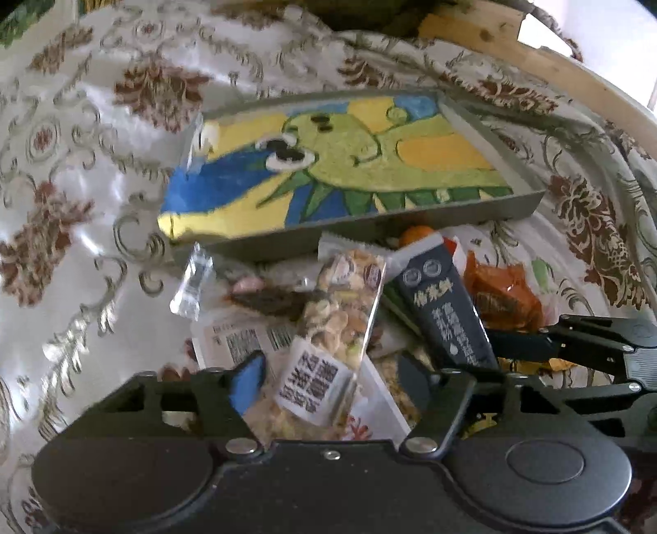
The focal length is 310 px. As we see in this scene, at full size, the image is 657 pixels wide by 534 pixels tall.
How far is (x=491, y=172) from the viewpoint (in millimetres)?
311

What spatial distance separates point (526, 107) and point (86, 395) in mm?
545

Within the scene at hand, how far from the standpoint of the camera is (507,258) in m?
0.24

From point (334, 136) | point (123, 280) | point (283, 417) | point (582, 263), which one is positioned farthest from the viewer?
point (334, 136)

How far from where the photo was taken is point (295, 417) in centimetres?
12.3

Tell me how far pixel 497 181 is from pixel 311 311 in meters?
0.28

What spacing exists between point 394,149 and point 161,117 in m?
0.31

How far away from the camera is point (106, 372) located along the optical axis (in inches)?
6.22

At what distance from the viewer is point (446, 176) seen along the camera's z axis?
0.30 meters

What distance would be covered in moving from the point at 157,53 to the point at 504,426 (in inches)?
22.73

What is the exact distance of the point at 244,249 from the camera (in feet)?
0.68

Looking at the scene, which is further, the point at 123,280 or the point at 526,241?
the point at 526,241

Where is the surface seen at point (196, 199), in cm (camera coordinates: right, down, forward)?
(-12.6, -7.7, 25.8)

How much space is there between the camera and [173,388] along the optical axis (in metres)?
0.08

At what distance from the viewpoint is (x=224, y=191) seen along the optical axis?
282 millimetres

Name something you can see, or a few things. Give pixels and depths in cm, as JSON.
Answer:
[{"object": "floral cloth", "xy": [102, 136], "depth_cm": 28.1}, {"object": "tray", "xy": [410, 226], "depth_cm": 23.6}]

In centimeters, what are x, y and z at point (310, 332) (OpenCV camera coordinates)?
(-1.1, 2.4, 14.9)

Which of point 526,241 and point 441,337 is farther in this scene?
point 526,241
